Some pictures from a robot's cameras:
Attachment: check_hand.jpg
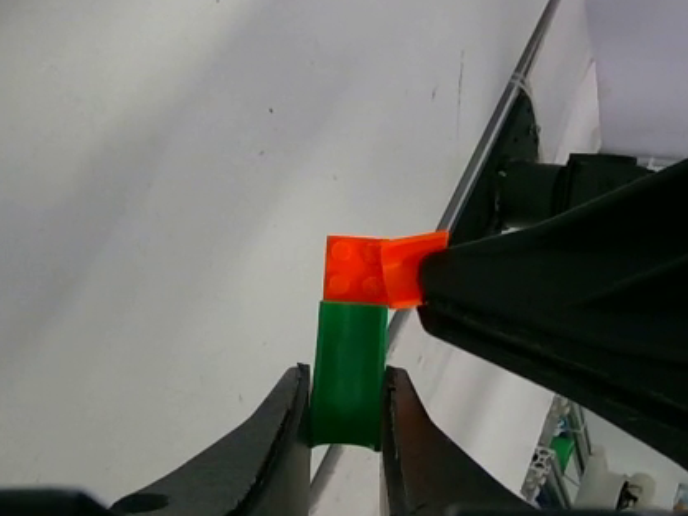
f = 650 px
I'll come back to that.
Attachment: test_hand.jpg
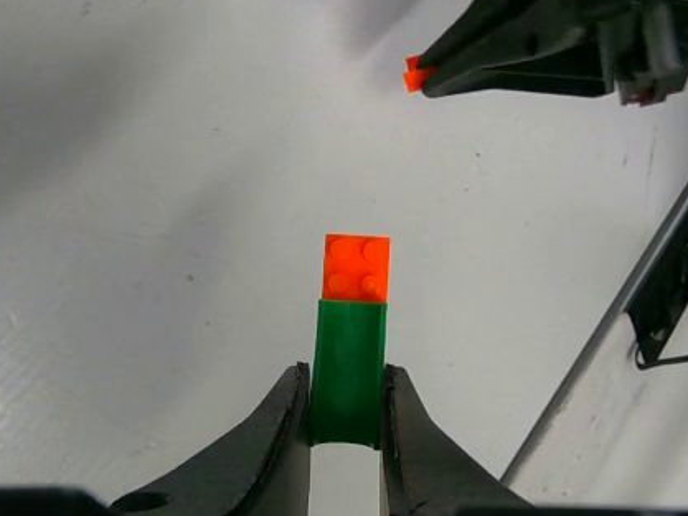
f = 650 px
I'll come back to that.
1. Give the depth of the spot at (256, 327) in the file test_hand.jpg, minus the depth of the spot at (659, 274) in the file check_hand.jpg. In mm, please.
175 millimeters.
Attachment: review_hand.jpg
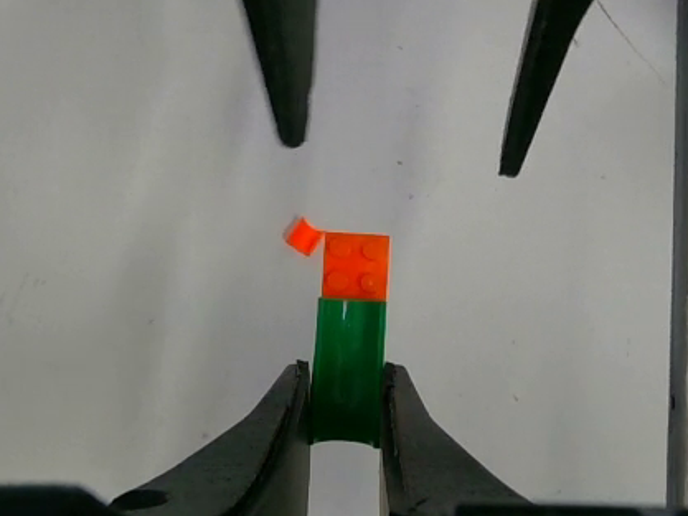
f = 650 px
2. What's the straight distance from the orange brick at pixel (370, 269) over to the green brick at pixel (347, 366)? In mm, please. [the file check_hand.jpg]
About 24 millimeters.
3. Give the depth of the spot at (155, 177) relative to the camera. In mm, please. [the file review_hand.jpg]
About 360 millimeters.
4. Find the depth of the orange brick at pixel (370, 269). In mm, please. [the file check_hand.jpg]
About 153 millimeters.
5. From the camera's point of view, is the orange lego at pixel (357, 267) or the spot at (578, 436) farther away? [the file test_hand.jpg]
The spot at (578, 436).
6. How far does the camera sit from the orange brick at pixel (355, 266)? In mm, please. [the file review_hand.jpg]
About 156 millimeters.
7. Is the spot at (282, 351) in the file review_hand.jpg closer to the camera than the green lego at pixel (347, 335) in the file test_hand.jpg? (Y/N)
N.
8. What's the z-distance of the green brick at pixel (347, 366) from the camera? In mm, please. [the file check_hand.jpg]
About 143 millimeters.
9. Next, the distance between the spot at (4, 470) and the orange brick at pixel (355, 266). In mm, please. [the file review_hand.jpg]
About 231 millimeters.
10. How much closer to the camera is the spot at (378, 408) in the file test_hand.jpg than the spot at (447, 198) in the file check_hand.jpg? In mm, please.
405 millimeters.
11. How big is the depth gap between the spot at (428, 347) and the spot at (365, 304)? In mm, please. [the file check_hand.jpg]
About 399 millimeters.
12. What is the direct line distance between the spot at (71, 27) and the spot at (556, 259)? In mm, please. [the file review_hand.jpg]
About 320 millimeters.
